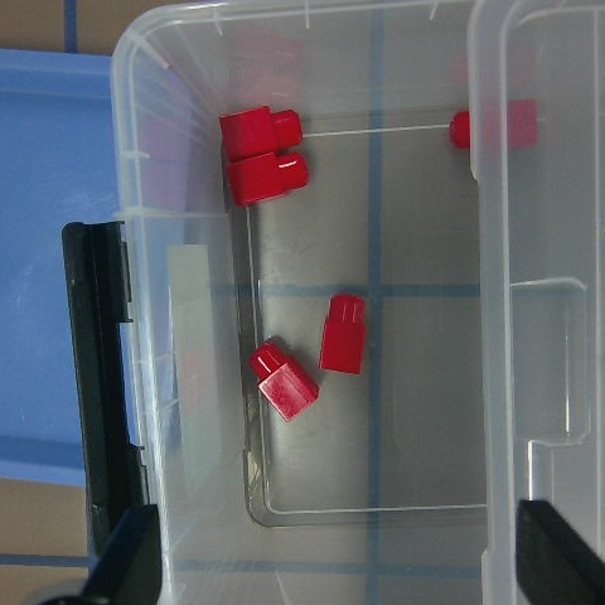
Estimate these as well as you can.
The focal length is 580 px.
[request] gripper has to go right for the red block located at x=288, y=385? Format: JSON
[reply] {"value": false}
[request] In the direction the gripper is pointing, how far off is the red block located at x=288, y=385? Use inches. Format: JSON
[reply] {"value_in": 10.9}
